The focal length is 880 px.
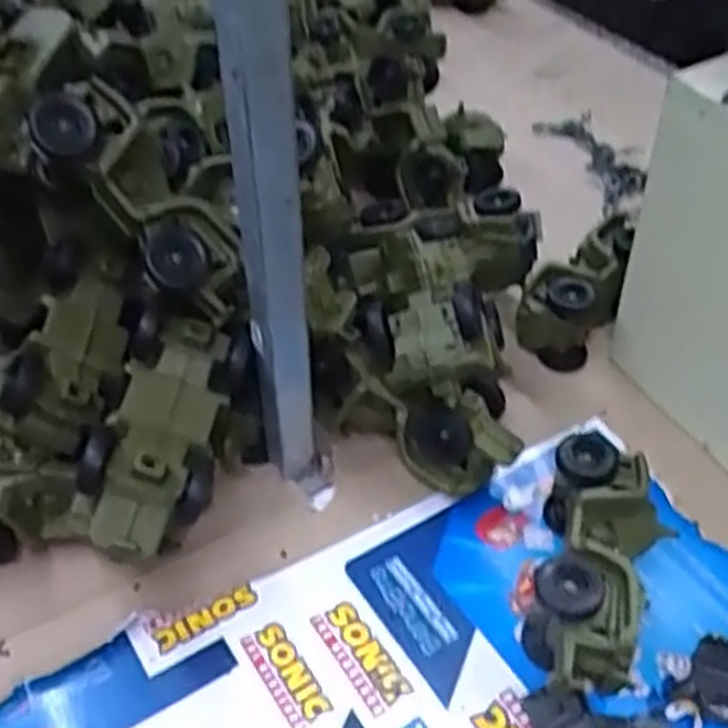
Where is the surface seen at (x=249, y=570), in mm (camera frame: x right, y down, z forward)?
(-85, 154, 658)

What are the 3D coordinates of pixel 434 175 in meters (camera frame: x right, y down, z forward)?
(0.074, -0.197, 0.924)

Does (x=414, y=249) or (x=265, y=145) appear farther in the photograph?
(x=414, y=249)

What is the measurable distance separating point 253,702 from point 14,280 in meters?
0.39

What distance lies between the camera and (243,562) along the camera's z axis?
0.66 metres

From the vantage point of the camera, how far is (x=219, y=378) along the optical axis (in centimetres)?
64.1

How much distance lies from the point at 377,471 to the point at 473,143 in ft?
1.37

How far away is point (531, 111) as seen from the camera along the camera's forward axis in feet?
3.93

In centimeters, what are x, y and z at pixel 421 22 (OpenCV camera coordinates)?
(7.5, -44.0, 114.7)

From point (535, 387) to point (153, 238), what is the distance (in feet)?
1.25

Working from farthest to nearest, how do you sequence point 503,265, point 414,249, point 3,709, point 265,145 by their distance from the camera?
point 503,265, point 414,249, point 3,709, point 265,145

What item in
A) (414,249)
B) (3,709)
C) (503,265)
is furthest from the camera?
(503,265)

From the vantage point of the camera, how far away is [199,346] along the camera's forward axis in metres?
0.64

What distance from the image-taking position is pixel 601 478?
0.63 meters

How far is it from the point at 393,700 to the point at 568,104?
0.91m

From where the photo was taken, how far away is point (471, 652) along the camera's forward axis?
60.9cm

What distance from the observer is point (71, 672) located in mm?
600

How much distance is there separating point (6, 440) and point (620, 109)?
952 millimetres

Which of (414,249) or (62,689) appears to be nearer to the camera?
(62,689)

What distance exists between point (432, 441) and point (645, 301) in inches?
8.95

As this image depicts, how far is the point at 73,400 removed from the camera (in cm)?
62.4

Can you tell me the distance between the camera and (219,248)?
0.63m

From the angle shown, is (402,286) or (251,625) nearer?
(251,625)
